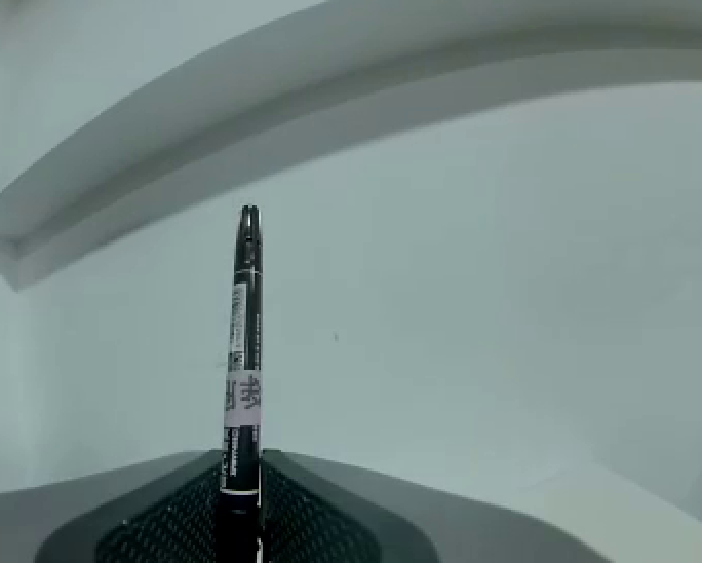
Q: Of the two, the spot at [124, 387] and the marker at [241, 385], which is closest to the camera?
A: The marker at [241, 385].
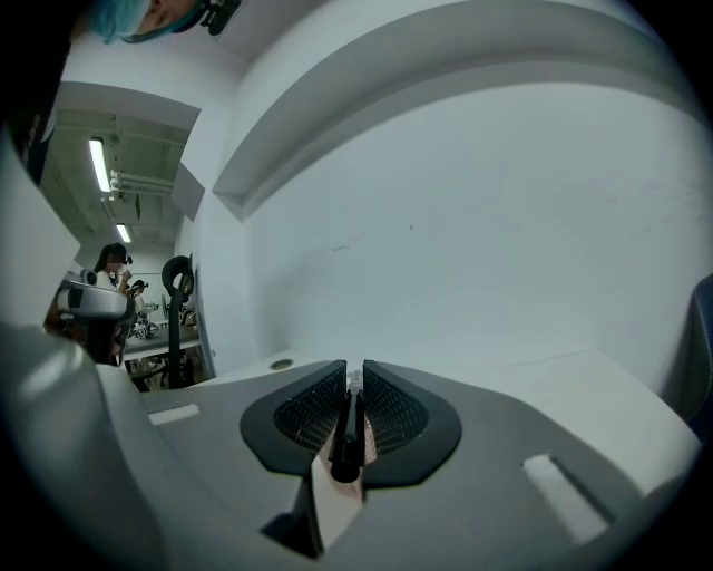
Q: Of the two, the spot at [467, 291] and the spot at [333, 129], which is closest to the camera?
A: The spot at [467, 291].
